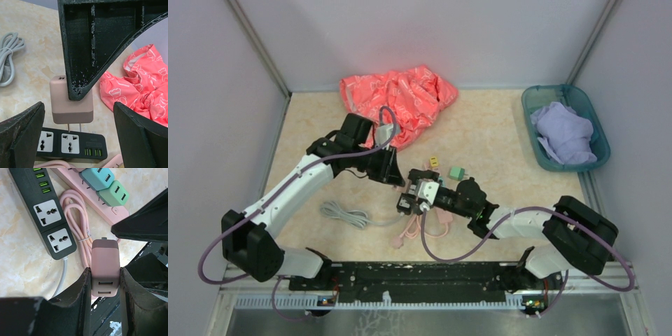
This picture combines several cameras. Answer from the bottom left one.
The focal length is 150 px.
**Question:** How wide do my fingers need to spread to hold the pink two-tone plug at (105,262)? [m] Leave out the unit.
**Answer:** 0.025

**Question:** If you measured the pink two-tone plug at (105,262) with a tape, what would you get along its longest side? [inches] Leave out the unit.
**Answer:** 2.2

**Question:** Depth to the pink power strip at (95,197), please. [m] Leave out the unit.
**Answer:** 0.280

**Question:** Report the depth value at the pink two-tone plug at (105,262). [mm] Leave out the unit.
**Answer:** 134

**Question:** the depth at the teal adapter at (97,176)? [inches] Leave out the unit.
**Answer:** 8.9

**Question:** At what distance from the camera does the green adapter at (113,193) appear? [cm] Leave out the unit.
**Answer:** 24.7

